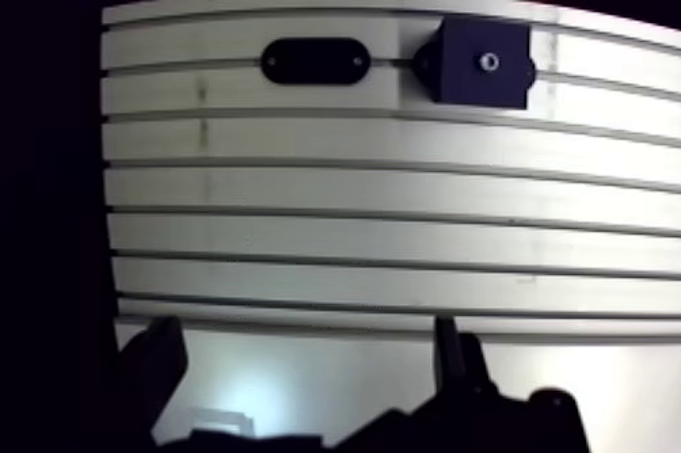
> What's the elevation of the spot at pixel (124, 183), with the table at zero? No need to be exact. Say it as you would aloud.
zero centimetres
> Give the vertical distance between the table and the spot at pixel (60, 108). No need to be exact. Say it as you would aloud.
two centimetres
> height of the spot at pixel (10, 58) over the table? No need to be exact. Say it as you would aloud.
two centimetres
